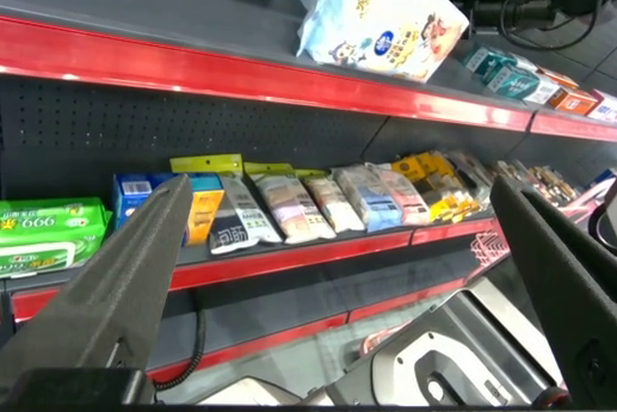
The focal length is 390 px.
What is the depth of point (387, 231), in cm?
100.9
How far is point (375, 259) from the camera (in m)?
1.528
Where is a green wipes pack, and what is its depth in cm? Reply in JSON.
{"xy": [2, 239], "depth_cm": 51.7}
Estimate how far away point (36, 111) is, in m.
0.602
